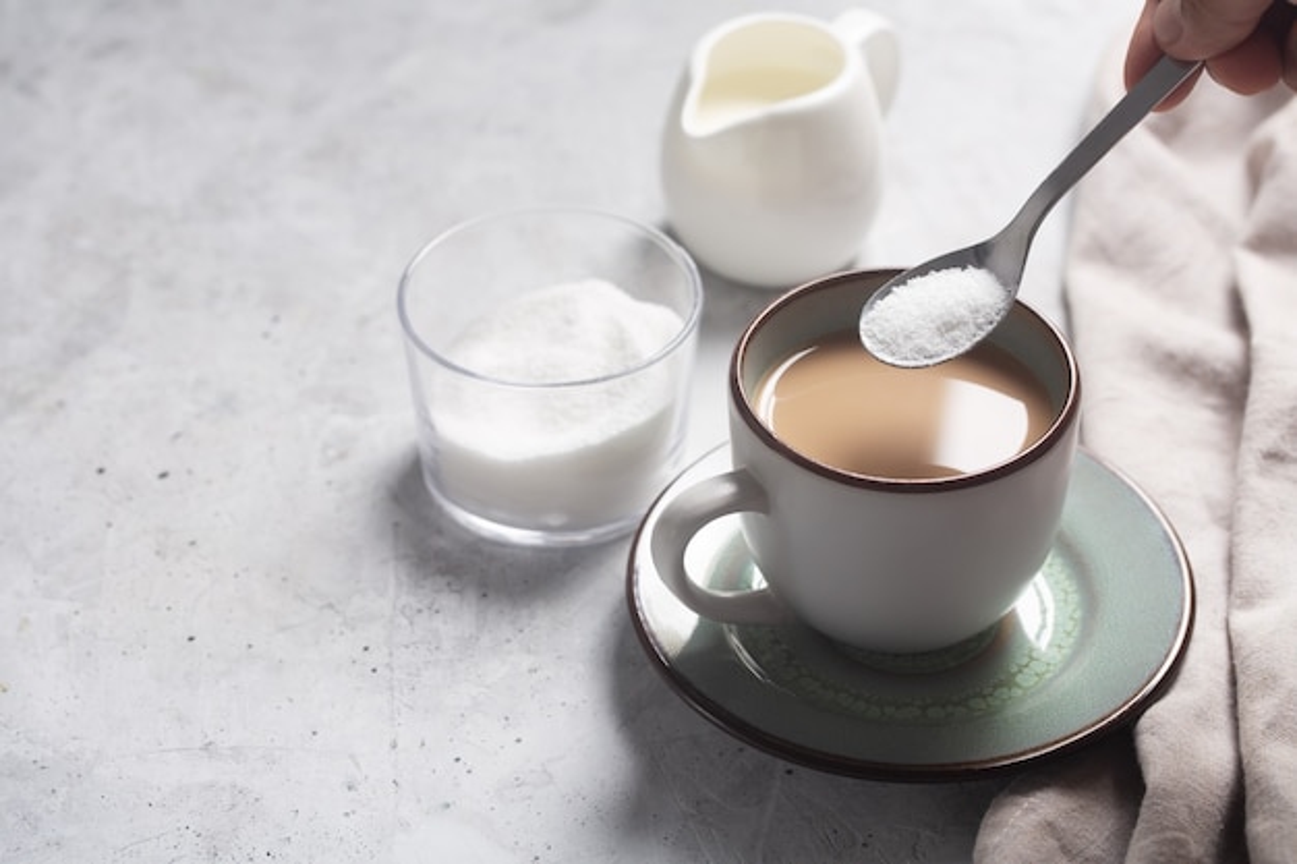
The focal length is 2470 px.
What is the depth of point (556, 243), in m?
0.806
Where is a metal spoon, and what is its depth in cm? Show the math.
Pixel: (997, 247)
Opposite edges: (881, 359), (1188, 61)
Size in pixels = sqrt((1188 - 881)^2 + (359 - 61)^2) = 428 px
True size ≈ 11.3 cm
Distance = focal length * true size / size in pixels = 2470 * 11.3 / 428 = 65.2 cm
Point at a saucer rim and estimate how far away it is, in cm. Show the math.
Pixel: (904, 767)
Opposite edges: (659, 672), (1177, 672)
Size in pixels = 1177 - 659 = 518 px
True size ≈ 12.8 cm
Distance = focal length * true size / size in pixels = 2470 * 12.8 / 518 = 61.0 cm
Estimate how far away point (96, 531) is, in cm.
72.4
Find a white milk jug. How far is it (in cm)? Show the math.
Pixel: (780, 144)
Opposite edges: (732, 278), (823, 21)
Size in pixels = sqrt((823 - 732)^2 + (278 - 21)^2) = 273 px
True size ≈ 8.8 cm
Distance = focal length * true size / size in pixels = 2470 * 8.8 / 273 = 79.6 cm
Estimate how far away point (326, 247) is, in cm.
85.3
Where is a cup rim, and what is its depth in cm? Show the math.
Pixel: (902, 481)
Opposite edges: (728, 373), (1072, 427)
Size in pixels = sqrt((1072 - 728)^2 + (427 - 373)^2) = 348 px
True size ≈ 8.5 cm
Distance = focal length * true size / size in pixels = 2470 * 8.5 / 348 = 60.3 cm
